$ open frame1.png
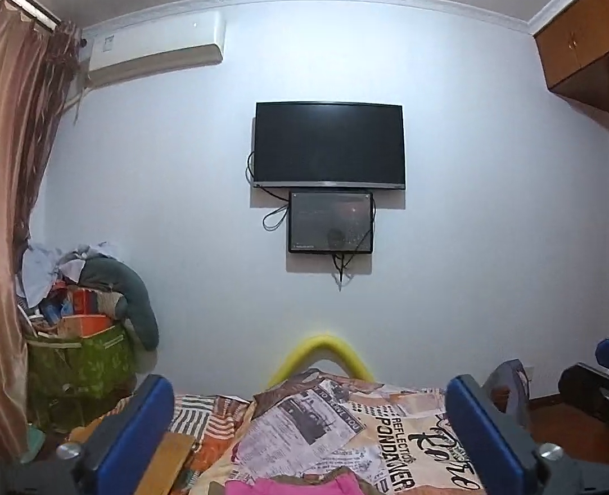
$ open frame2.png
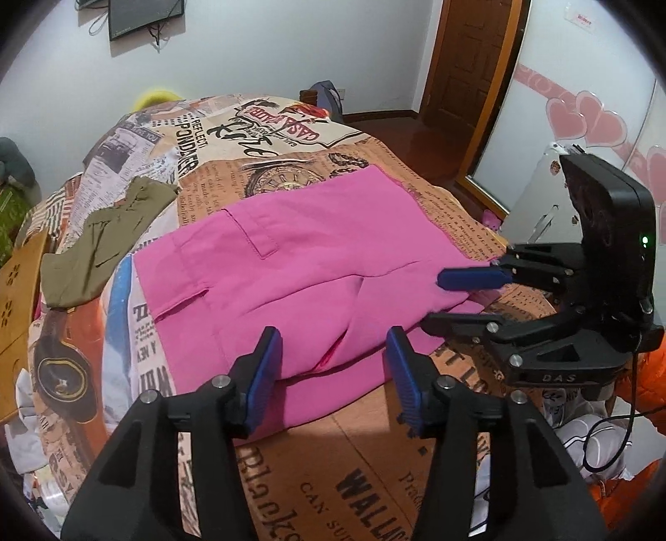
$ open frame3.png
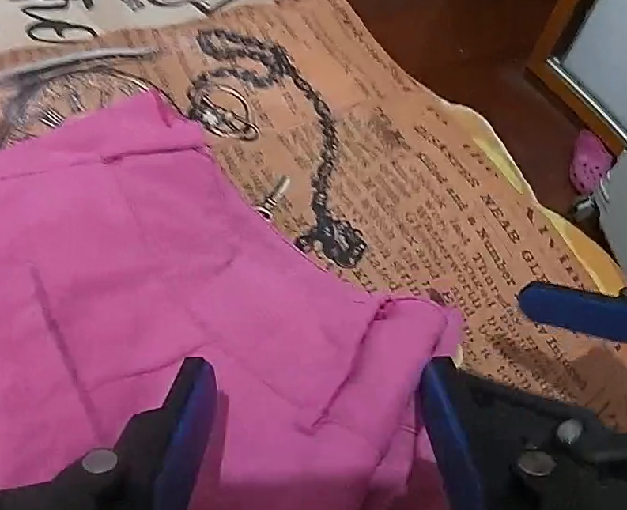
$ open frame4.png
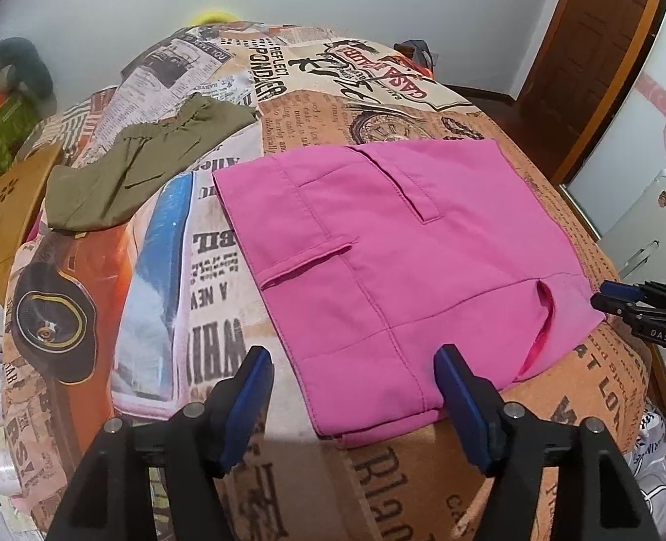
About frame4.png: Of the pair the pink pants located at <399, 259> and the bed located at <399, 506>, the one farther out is the pink pants.
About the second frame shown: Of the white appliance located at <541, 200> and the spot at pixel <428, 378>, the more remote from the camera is the white appliance located at <541, 200>.
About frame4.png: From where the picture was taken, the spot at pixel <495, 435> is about 0.06 m away.
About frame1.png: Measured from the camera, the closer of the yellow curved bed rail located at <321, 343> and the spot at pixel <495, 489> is the spot at pixel <495, 489>.
